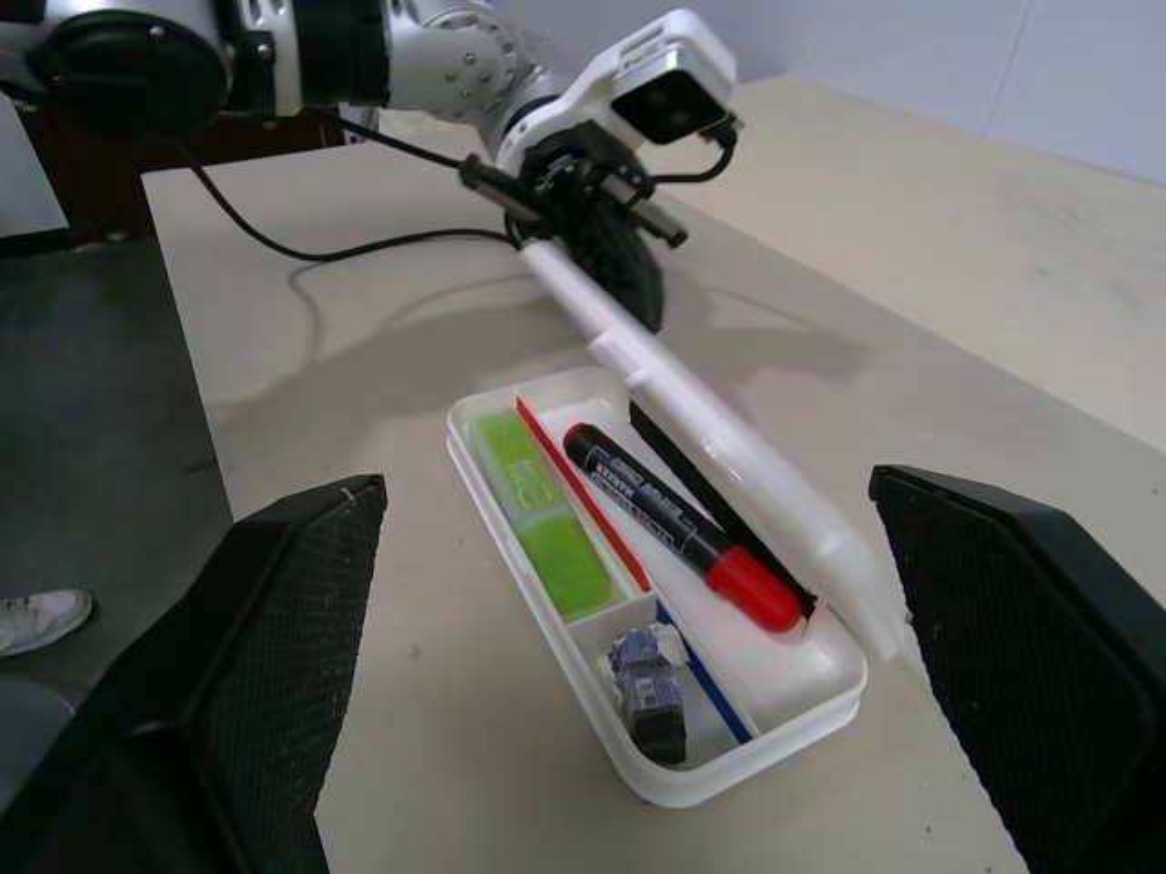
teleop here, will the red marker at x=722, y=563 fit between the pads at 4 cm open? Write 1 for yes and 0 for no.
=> 1
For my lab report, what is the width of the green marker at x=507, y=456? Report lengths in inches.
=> 0.9 in
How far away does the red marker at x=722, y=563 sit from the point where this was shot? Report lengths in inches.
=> 10.1 in
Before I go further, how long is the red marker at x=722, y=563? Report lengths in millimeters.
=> 118 mm
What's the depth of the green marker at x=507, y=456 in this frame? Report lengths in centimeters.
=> 30.7 cm
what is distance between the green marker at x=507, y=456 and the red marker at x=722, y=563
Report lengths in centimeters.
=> 10.3 cm
